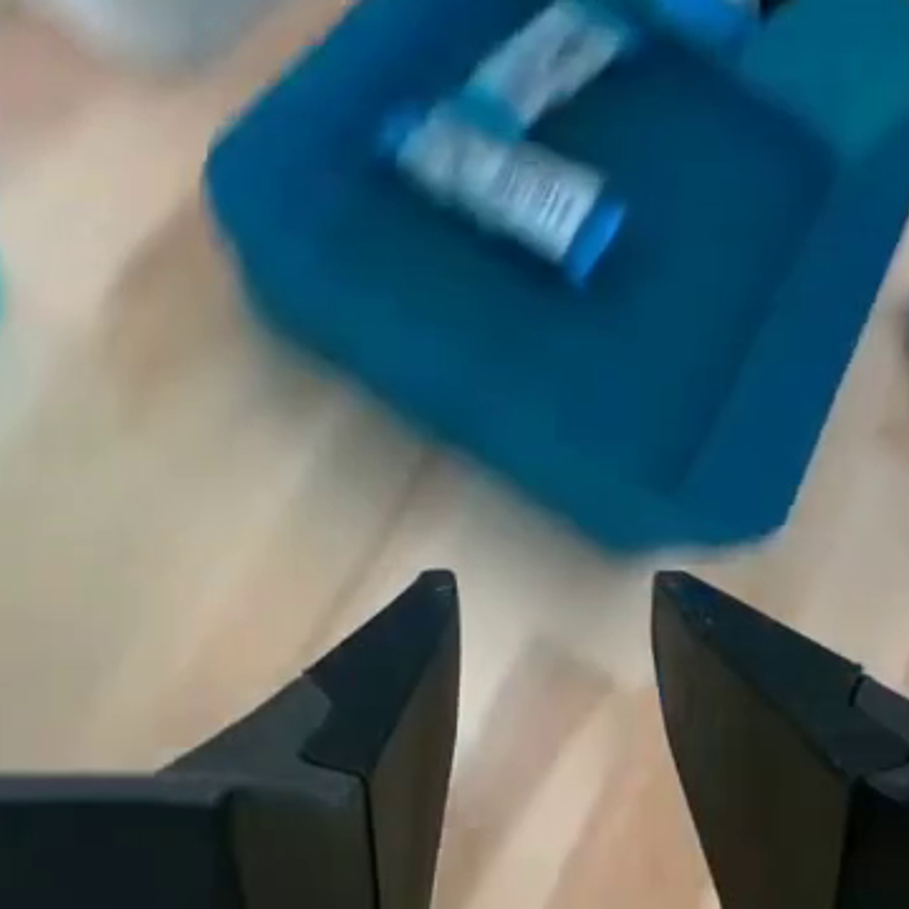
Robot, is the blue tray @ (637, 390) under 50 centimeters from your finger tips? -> yes
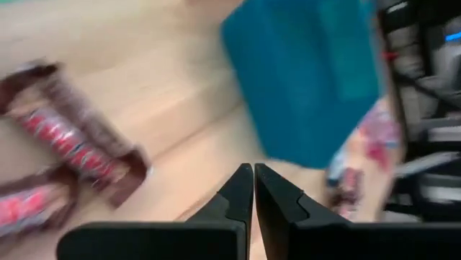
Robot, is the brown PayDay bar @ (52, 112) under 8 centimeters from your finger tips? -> no
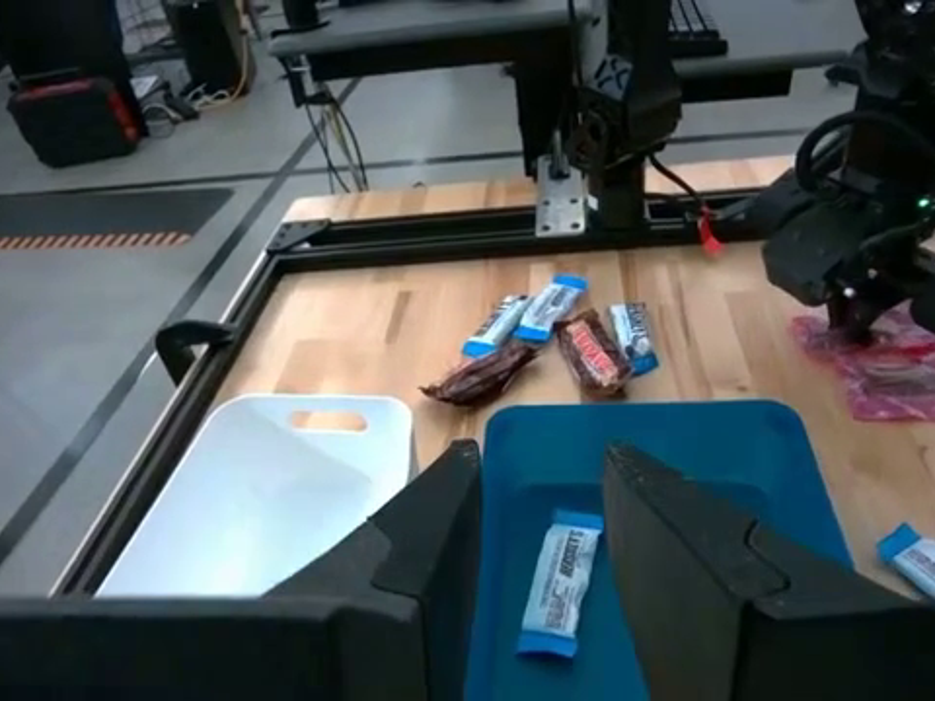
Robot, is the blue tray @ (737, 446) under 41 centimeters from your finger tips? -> yes
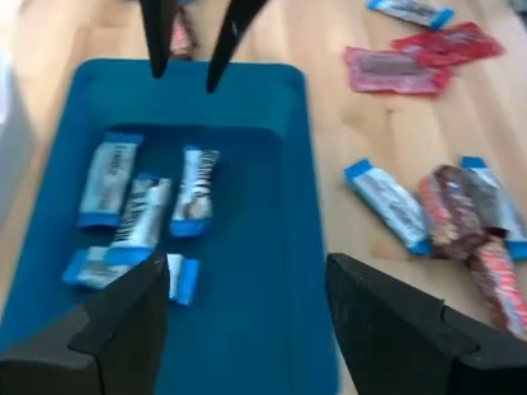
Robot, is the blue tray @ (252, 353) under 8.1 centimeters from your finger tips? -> no
